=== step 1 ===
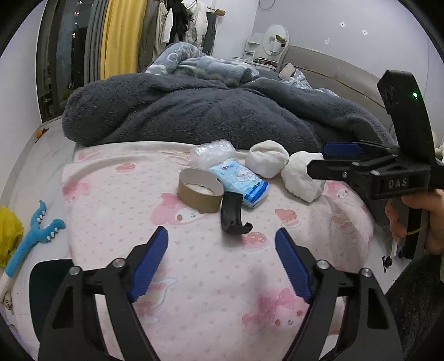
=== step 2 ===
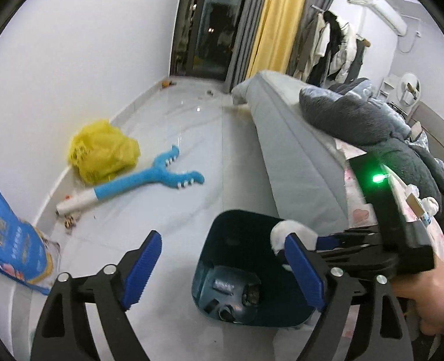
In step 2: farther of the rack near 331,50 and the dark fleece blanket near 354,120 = rack
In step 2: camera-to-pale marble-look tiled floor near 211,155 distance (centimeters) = 95.4
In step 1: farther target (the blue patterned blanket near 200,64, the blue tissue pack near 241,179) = blue patterned blanket
